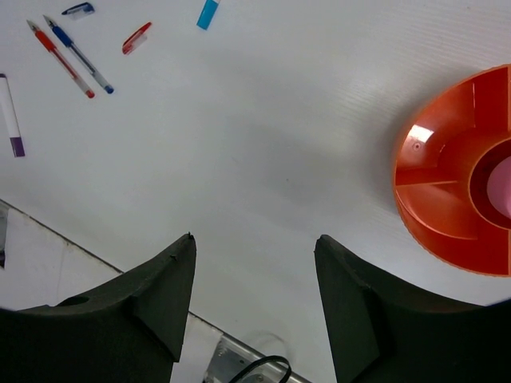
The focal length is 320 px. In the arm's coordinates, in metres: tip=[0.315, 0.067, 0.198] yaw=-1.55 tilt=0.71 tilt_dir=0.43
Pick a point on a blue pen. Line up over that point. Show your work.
Blue pen: pixel (66, 40)
Where the gripper would land: (320, 175)
Error right in the picture: about -0.332 m
Error up in the picture: about 0.165 m
Picture right, in the arm's axes = (cos(yaw), sin(yaw)) = (cos(-1.55), sin(-1.55)) = (0.021, -1.000)
Picture up, in the arm's axes = (-sin(yaw), cos(yaw)) = (1.000, 0.021)
Move = error right * picture right + error up * picture up = -0.332 * (0.021, -1.000) + 0.165 * (1.000, 0.021) = (0.158, 0.335) m
Target = tip + move = (0.315, 0.067) + (0.158, 0.335) = (0.473, 0.402) m
Length of the move = sqrt(0.158^2 + 0.335^2) = 0.370 m
Lined up to begin with (within 0.02 m)? 0.370 >= 0.02, so no
